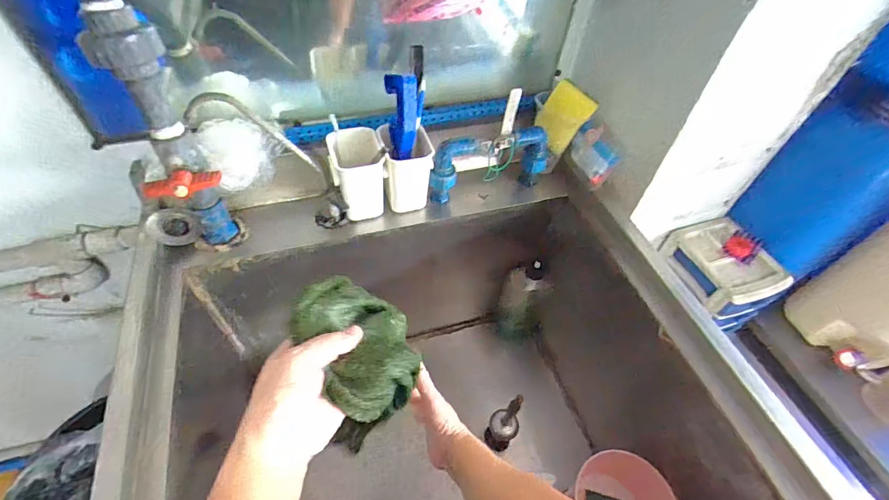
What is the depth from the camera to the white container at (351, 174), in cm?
63.1
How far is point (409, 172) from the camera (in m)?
0.62
